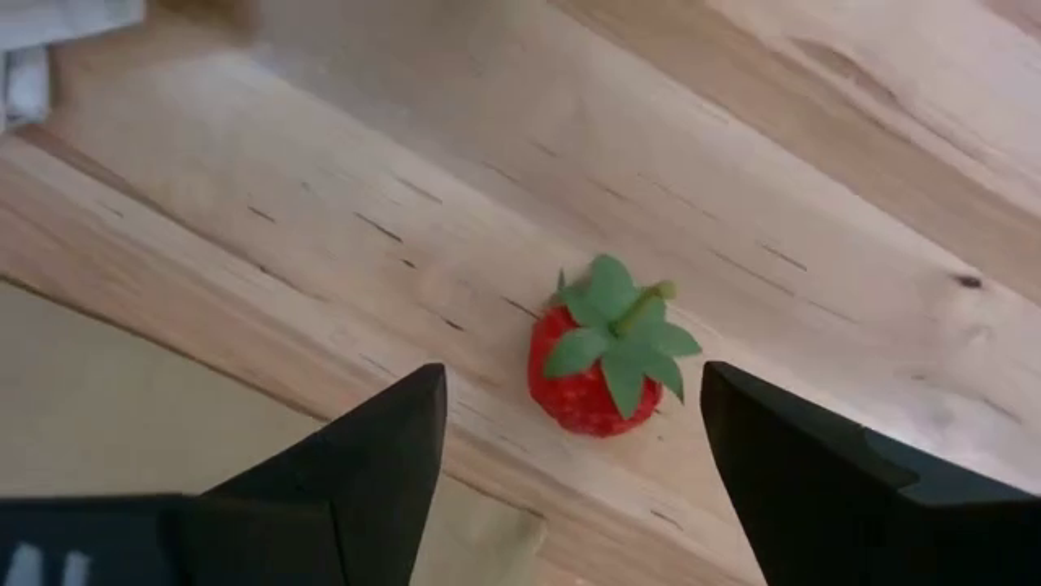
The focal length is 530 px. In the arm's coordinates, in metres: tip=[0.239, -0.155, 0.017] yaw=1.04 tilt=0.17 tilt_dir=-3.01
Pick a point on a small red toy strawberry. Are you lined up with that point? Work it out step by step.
Small red toy strawberry: pixel (609, 344)
Spot straight below the gripper: (582, 358)
Offset right in the picture ≈ 0.007 m
Offset up in the picture ≈ 0.003 m
Picture right, in the arm's axes = (cos(yaw), sin(yaw)) = (cos(1.04), sin(1.04)) = (0.506, 0.862)
Picture up, in the arm's axes = (-sin(yaw), cos(yaw)) = (-0.862, 0.506)
Move = offset right × picture right + offset up × picture up = 0.007 × (0.506, 0.862) + 0.003 × (-0.862, 0.506) = (0.001, 0.008) m
New position = tip + move = (0.239, -0.155) + (0.001, 0.008) = (0.240, -0.147) m
Distance to move = √(0.001² + 0.008²) = 0.008 m
Lined up (within 0.02 m)? 0.008 < 0.02, so yes
